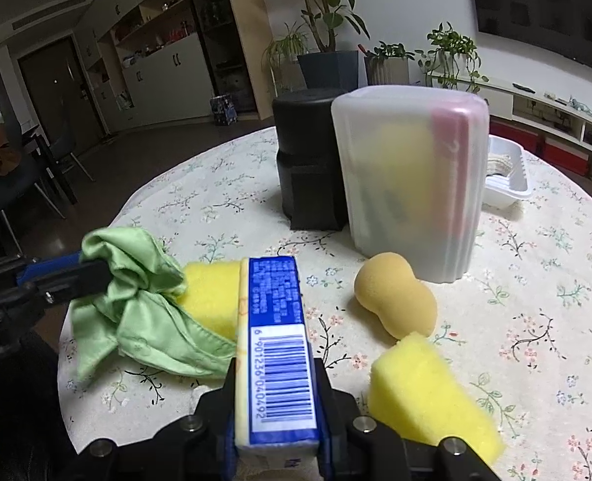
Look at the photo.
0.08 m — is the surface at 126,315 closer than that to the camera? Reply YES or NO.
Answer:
NO.
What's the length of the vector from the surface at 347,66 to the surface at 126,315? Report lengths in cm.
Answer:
212.1 cm.
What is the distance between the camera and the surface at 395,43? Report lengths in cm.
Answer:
162.2 cm.
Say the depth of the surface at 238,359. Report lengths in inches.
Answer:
3.3 in.
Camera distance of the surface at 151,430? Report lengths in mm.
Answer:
136 mm.
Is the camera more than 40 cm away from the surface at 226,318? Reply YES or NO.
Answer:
NO.
